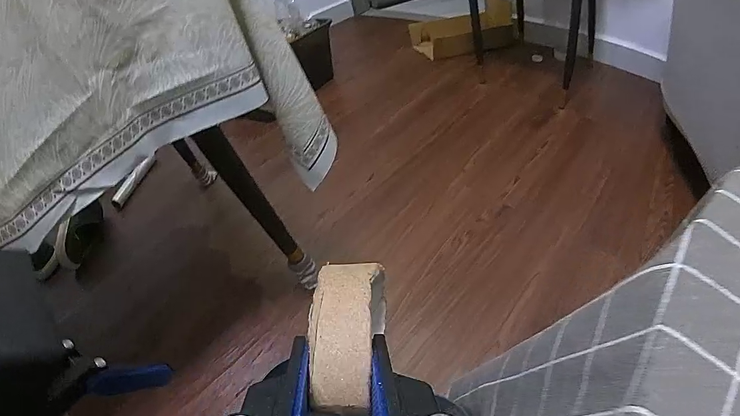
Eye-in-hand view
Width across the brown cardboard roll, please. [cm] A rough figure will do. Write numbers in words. Two centimetres
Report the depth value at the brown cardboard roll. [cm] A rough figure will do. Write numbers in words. Twelve centimetres
